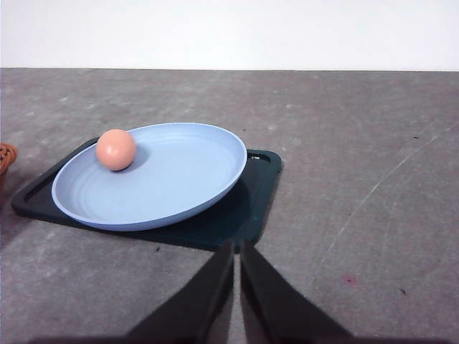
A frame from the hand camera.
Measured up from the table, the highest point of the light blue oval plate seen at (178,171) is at 3.6 centimeters.
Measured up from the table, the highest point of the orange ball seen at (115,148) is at 4.7 centimeters.
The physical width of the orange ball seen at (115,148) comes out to 4.2 centimeters.
